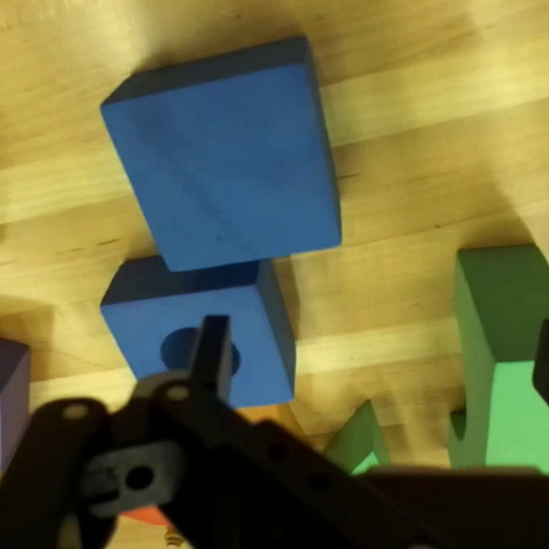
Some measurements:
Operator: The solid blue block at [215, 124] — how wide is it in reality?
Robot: ~3.0 inches.
